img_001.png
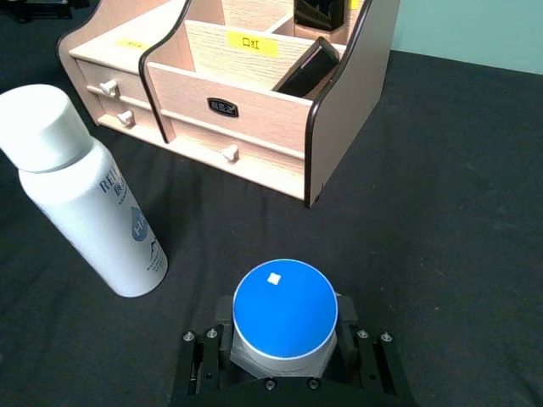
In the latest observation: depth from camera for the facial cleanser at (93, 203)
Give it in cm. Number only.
17.2

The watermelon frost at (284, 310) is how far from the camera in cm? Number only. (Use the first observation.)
14.3

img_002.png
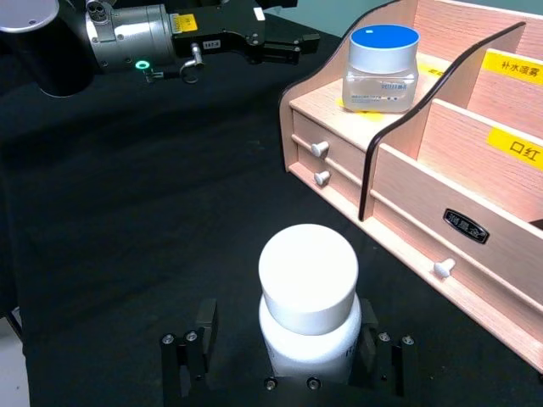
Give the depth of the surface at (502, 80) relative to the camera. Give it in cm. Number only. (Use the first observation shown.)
39.3

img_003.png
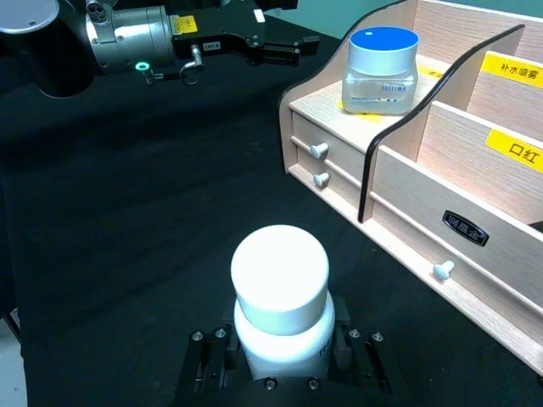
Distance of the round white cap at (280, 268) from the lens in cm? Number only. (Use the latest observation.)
11.6

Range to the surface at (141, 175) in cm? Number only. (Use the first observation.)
32.6

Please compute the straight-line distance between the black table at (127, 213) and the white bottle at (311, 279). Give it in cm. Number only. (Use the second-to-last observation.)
29.4

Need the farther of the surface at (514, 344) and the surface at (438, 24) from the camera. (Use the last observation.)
surface at (438, 24)

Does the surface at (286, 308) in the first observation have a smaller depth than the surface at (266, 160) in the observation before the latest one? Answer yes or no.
yes

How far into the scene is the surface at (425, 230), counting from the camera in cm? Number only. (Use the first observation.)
26.1

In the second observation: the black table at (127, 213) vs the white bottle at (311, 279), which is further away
black table

